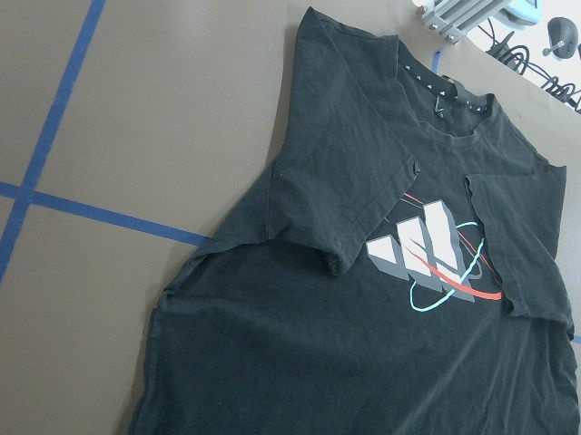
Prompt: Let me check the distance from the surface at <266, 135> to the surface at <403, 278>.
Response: Around 21.3 cm.

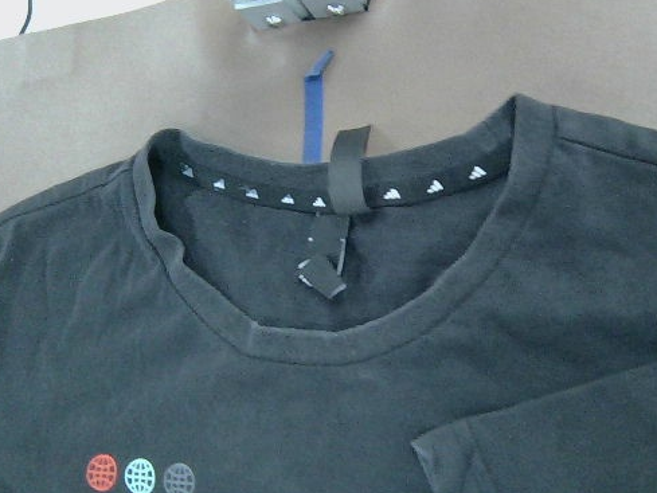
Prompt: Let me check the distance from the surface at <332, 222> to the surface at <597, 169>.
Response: Around 11.6 cm.

